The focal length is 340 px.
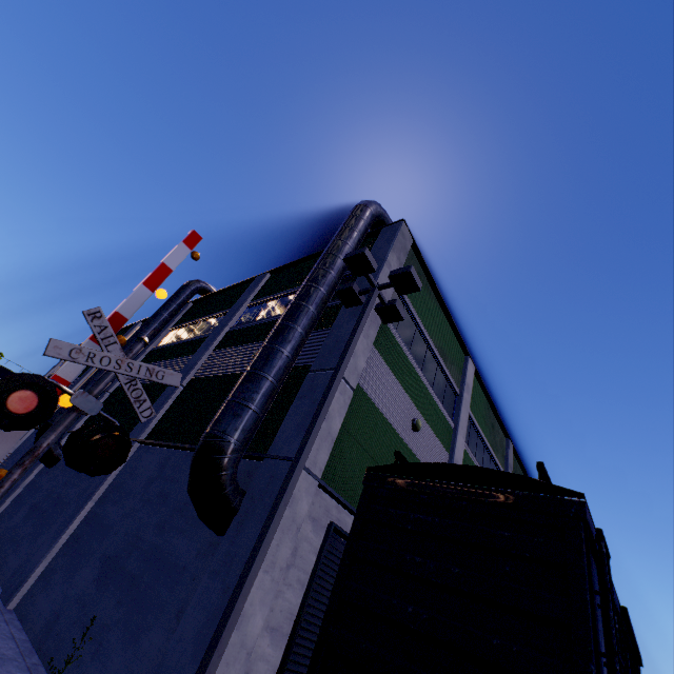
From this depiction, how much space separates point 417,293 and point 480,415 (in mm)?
8595

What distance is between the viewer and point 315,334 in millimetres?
10883

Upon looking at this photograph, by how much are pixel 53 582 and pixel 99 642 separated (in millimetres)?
3645

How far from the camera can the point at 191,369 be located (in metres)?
14.0

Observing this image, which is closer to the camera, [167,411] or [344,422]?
[344,422]

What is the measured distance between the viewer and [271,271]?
17.8 meters

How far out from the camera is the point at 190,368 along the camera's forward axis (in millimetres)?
14156

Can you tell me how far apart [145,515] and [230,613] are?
548 cm

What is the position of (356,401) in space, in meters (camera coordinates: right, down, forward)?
(0.55, 1.82, 9.45)

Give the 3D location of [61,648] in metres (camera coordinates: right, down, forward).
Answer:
(-5.86, 6.62, 7.17)

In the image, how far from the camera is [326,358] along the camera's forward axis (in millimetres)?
9148

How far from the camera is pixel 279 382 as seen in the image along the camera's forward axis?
830 cm

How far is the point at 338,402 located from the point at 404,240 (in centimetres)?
743

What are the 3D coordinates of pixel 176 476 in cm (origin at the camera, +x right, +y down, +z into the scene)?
(-448, 389, 941)

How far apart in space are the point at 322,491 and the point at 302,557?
1365mm

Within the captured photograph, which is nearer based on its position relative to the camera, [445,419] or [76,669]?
[76,669]

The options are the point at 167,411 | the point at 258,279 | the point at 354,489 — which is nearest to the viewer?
the point at 354,489

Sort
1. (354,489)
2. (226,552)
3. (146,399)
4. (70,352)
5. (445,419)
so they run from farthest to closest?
(445,419) → (354,489) → (226,552) → (146,399) → (70,352)

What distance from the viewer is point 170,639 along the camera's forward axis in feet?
19.5

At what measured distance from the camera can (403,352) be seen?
12094mm

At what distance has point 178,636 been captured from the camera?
5648 millimetres

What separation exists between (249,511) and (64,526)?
25.8ft
